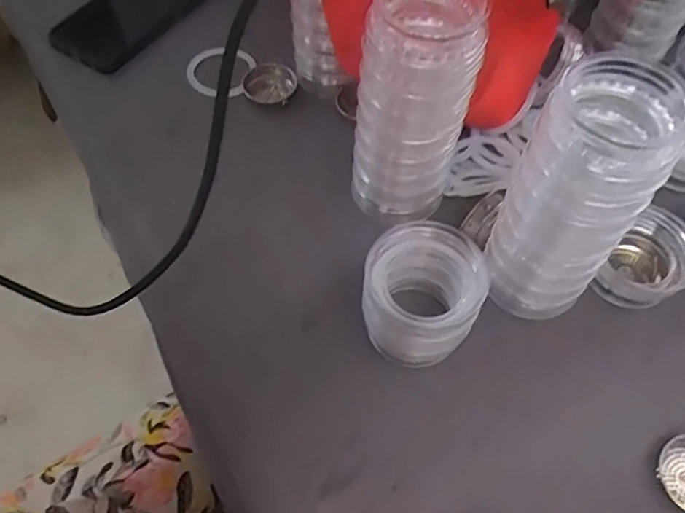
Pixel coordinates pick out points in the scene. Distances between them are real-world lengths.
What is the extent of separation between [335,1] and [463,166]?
0.173 meters

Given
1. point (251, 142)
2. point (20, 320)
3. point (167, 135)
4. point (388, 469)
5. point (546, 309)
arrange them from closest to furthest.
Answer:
point (388, 469)
point (546, 309)
point (251, 142)
point (167, 135)
point (20, 320)

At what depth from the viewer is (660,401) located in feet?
1.151

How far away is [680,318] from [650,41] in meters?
0.235

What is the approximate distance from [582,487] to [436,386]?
0.099m

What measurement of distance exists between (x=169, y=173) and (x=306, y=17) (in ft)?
0.618

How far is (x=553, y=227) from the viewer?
0.331 m

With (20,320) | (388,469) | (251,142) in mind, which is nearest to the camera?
(388,469)

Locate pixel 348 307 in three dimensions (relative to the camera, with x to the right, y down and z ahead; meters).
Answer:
(0.004, 0.034, 0.386)

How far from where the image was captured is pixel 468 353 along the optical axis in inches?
14.82

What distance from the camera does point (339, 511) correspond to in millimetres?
325

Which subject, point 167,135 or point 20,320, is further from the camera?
point 20,320

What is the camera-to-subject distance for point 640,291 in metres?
0.392

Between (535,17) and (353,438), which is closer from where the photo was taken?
(353,438)

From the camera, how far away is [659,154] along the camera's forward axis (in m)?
0.266

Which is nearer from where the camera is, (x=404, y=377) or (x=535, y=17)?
(x=404, y=377)

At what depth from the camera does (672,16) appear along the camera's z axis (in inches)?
17.97

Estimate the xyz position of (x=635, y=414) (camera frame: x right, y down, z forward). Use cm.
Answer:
(17.5, 9.5, 34.7)

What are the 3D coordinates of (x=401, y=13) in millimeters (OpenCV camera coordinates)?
(35, -142, 339)

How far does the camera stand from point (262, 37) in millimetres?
504

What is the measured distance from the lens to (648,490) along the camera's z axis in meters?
0.331

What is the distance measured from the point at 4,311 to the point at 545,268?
40.91 inches

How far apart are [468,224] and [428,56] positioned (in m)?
0.124
